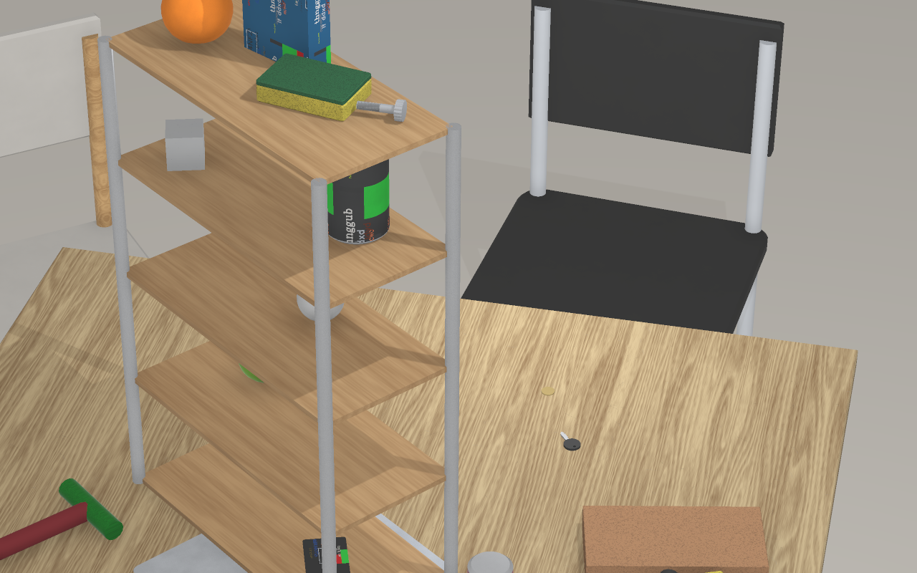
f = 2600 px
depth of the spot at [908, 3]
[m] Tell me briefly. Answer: Maybe 6.10 m.
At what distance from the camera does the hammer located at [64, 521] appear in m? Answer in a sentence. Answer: The hammer located at [64, 521] sits about 3.23 m away.
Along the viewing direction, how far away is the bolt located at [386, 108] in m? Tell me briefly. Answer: Estimated at 2.83 m.
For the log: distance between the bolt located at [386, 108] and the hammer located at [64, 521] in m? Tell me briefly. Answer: Looks like 0.76 m.
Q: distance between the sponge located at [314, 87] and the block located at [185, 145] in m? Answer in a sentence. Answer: It's about 0.25 m.
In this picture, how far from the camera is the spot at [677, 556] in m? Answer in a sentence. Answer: It's about 3.16 m away.
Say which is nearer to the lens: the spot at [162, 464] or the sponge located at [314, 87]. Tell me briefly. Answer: Closer: the sponge located at [314, 87]
